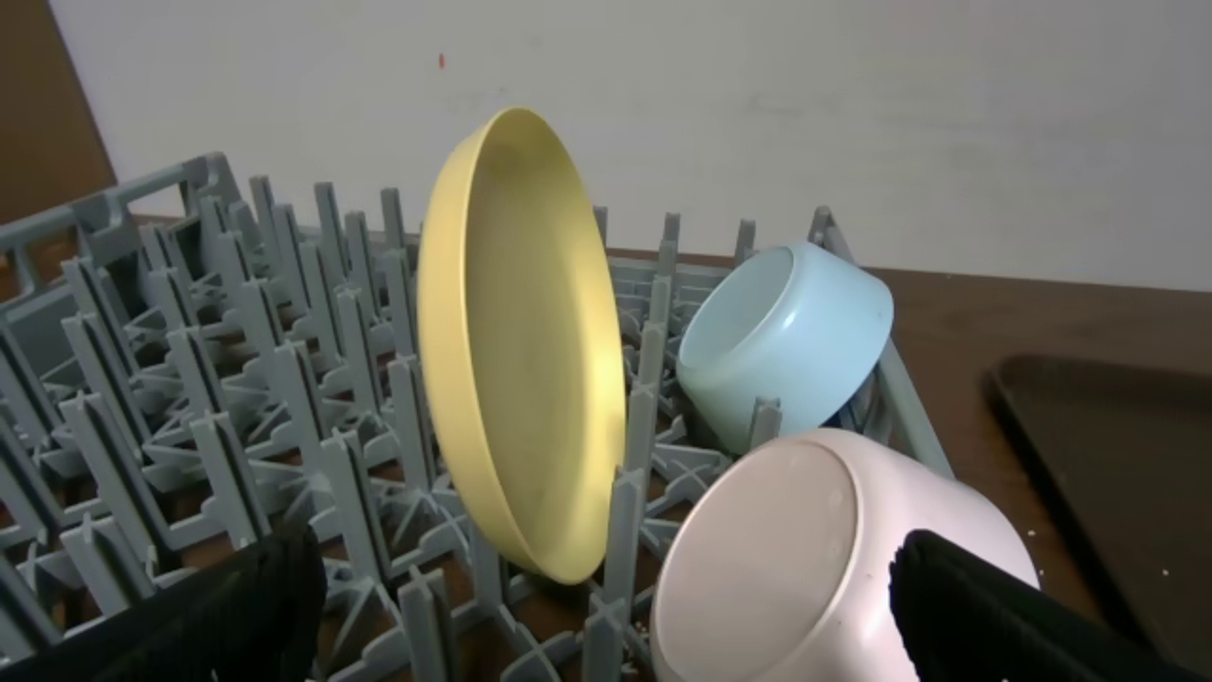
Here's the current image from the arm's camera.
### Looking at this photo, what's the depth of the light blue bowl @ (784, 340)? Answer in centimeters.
I'd say 27.4 centimeters.

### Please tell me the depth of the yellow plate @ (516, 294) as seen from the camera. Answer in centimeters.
The depth is 26.2 centimeters.

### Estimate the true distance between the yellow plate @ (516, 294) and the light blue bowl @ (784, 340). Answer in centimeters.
Approximately 12.0 centimeters.

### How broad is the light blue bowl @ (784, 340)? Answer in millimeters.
About 104 millimeters, judging by the image.

